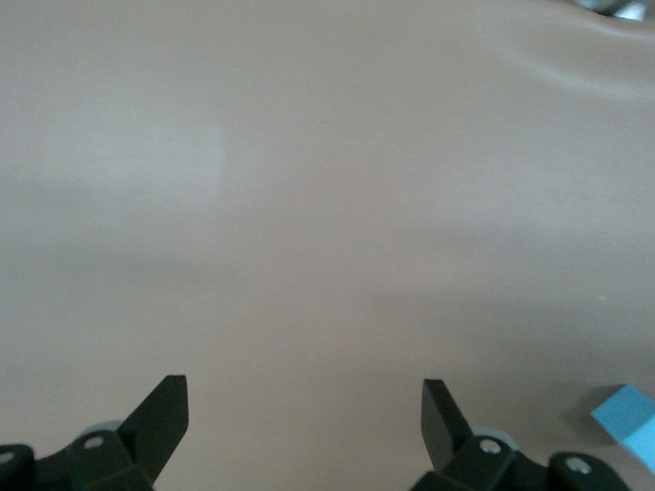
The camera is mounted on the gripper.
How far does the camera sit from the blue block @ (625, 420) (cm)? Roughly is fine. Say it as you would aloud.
Forty-seven centimetres.

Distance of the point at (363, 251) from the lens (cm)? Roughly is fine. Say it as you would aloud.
Forty-nine centimetres.

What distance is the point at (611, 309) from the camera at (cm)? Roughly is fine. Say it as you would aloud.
Forty-nine centimetres.

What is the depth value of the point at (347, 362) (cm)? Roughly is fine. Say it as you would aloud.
Fifty-one centimetres.

